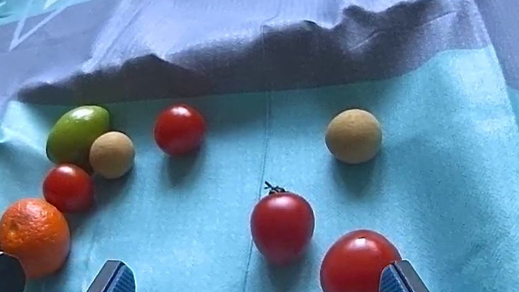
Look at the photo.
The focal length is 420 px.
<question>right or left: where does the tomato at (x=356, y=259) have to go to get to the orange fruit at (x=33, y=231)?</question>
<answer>left</answer>
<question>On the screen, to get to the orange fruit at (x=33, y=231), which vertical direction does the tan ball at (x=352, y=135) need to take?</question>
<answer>down</answer>
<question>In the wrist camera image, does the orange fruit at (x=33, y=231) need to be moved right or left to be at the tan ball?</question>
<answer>right</answer>
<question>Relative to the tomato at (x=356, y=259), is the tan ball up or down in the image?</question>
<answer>up</answer>
